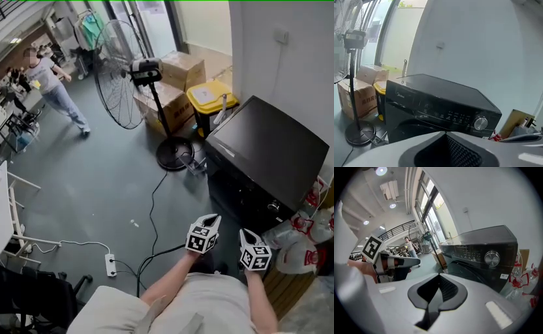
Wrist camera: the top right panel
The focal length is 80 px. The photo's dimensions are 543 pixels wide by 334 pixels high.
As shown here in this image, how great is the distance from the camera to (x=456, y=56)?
3.229 feet

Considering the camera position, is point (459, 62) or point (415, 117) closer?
point (415, 117)

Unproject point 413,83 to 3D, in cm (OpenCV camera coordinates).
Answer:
(-13.1, 0.0, 42.3)

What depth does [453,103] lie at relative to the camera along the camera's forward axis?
319mm

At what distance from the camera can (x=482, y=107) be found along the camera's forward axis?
0.33m

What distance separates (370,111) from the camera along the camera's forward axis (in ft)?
3.47

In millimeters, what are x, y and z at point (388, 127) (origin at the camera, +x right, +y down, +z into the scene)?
(-320, 270, 429)

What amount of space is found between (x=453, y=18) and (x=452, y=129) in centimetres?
120.3

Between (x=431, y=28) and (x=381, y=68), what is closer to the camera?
(x=431, y=28)

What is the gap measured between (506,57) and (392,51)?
1833 mm

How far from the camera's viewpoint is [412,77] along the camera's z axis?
1.863 ft

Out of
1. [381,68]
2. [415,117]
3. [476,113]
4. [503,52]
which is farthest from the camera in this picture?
[381,68]

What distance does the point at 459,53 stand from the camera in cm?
97.2

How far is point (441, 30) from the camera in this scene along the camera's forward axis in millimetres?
967

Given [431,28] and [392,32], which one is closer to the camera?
[431,28]

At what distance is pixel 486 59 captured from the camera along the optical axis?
0.92 meters

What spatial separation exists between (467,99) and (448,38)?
2.862 feet

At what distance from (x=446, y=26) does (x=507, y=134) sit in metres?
1.92

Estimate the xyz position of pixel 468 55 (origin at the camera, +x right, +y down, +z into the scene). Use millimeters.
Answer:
(355, -350, 956)

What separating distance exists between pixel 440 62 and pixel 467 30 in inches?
20.68

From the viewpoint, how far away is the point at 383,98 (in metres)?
0.92

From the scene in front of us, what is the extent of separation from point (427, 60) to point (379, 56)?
118.1 centimetres

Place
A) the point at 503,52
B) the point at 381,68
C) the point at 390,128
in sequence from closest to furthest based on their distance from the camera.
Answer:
the point at 390,128, the point at 503,52, the point at 381,68
